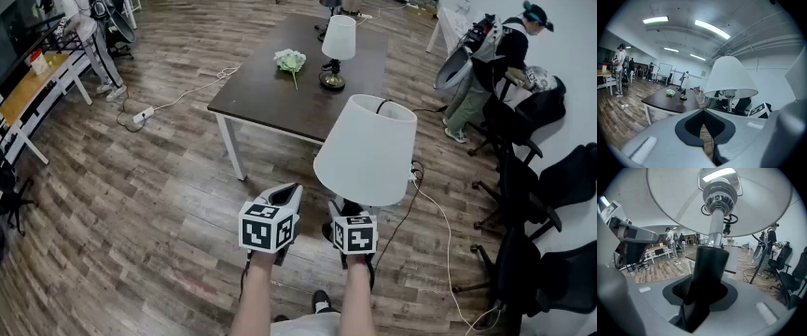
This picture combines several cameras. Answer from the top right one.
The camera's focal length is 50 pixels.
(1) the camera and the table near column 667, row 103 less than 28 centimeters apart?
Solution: No.
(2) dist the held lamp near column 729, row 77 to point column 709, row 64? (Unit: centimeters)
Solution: 506.0 centimeters.
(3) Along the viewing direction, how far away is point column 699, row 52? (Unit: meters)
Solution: 3.532 meters.
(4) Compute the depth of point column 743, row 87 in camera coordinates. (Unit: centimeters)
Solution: 10.3 centimeters.
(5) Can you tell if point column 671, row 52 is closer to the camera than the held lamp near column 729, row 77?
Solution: No.
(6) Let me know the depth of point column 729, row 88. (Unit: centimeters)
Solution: 11.6 centimeters.
